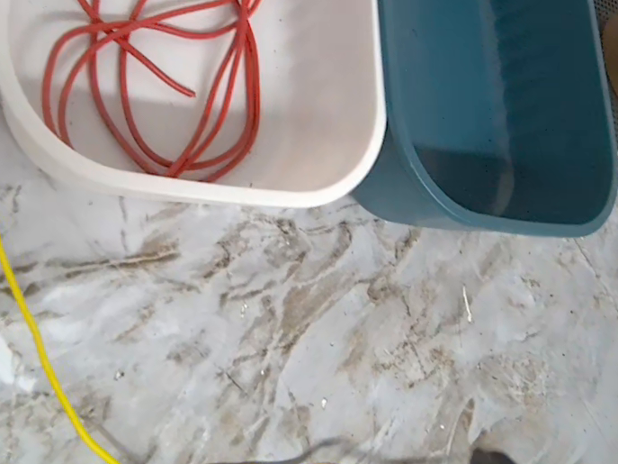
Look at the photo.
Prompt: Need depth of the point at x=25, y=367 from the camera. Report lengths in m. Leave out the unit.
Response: 0.234

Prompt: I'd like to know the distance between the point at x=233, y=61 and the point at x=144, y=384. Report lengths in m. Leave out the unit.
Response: 0.145

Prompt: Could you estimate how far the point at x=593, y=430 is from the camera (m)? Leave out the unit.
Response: 0.416

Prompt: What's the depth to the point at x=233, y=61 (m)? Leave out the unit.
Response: 0.290

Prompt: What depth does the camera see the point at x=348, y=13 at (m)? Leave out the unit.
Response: 0.281

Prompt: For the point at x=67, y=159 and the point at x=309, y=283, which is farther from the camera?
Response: point at x=309, y=283

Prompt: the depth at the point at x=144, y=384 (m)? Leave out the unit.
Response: 0.260

